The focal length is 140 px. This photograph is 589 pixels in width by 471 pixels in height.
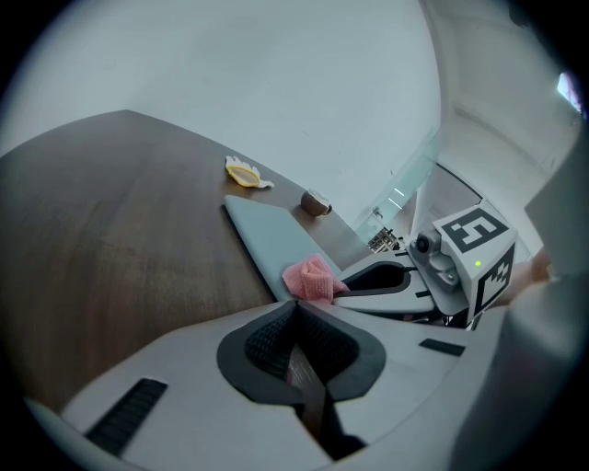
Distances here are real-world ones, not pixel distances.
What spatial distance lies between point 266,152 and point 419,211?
405.6 centimetres

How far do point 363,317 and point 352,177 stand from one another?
1152 millimetres

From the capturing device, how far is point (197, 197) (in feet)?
0.576

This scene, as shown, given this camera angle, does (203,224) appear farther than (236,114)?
No

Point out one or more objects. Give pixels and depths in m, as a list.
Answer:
- pink cloth (311, 279): 0.125 m
- small cup (316, 203): 0.462 m
- pale blue-grey notebook (272, 235): 0.204 m

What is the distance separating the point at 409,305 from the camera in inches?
3.67

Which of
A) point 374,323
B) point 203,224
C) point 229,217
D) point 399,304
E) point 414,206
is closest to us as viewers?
point 374,323

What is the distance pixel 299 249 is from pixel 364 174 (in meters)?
1.171

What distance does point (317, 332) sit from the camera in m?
0.078

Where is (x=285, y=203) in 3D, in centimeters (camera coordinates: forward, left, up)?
(39.3, 3.0, 9.0)

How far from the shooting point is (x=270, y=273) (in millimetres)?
146

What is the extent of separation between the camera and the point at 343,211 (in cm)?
128.9

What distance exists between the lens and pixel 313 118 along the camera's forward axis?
1.890 feet

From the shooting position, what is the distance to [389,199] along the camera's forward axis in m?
1.535

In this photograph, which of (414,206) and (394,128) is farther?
(414,206)

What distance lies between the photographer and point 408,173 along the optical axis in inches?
55.51

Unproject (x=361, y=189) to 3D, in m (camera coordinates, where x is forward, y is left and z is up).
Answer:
(1.186, -0.600, 0.425)

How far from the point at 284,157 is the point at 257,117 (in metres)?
0.242
